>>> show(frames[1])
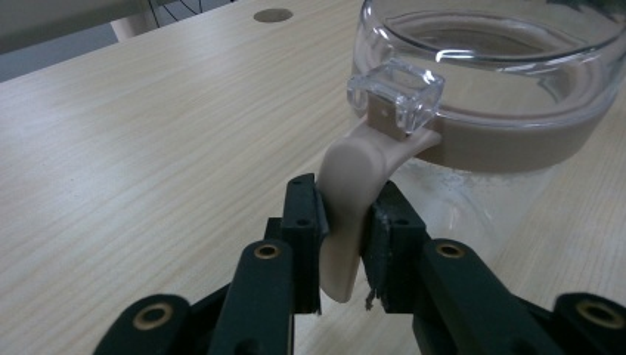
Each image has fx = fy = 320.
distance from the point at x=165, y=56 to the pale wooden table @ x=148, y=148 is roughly 6.2 inches
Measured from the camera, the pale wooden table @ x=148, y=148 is 9.1 inches away.
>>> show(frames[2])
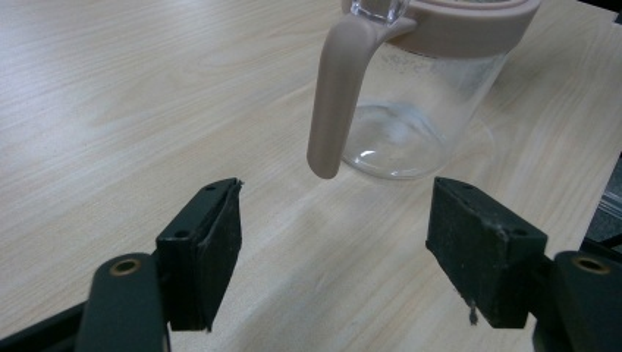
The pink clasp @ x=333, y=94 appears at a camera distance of 4.8 inches.
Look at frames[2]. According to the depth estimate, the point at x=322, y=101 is 5.0 inches from the camera.
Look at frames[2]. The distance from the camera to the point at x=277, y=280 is 5.6 inches.
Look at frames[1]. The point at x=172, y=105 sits 10.7 inches from the camera.
